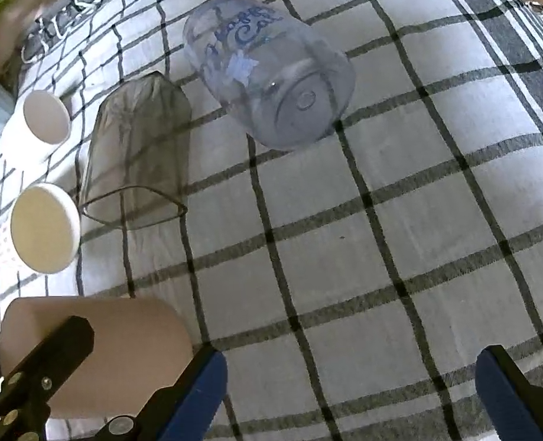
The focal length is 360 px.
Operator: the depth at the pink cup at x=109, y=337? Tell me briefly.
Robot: Approximately 16.6 cm.
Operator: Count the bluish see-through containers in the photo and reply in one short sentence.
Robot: There is one bluish see-through container.
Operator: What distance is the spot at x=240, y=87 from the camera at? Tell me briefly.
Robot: I'd estimate 17.8 cm.
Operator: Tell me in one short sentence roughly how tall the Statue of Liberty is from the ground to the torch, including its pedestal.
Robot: The Statue of Liberty is about 93 metres tall from the ground to the torch.
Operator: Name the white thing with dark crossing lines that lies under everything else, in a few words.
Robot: A checked cloth
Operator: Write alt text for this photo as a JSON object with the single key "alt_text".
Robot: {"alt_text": "Cups and other containers lying on a white and dark checked cloth, with black gripper fingers at the edge of the view."}
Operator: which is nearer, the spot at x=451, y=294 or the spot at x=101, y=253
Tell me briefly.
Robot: Closer: the spot at x=451, y=294
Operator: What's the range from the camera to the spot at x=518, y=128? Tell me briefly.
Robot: I'd estimate 17.4 cm.
